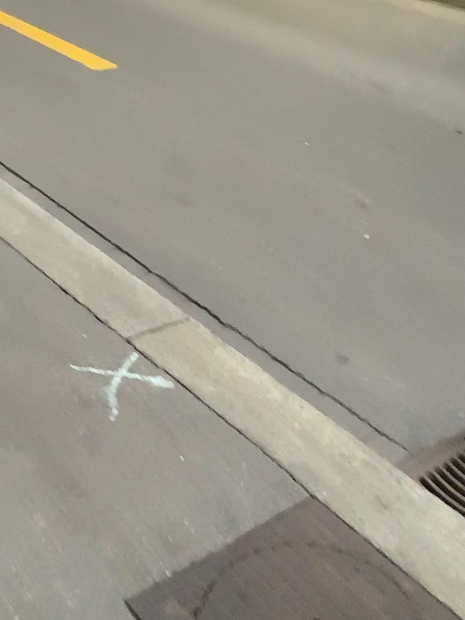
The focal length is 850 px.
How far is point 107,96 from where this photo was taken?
182 inches

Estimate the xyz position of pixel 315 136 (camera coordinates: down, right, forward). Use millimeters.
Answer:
(-864, 417, 4265)

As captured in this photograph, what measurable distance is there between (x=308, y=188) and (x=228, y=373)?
154 centimetres

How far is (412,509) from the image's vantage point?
1966mm

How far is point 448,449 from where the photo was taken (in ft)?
7.58

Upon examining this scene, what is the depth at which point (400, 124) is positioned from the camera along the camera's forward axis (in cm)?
450

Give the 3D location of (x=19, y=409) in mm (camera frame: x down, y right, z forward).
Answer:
(249, -534, 2118)

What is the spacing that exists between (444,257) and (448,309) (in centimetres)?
38

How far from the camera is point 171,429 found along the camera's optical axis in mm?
2132

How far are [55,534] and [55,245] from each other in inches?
54.4

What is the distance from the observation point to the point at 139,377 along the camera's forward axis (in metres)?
2.30

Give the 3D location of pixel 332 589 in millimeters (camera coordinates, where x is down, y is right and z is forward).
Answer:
(574, 204, 1733)

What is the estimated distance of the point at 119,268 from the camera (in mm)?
2894

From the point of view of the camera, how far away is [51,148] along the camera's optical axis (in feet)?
12.8

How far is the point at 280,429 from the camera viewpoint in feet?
7.11
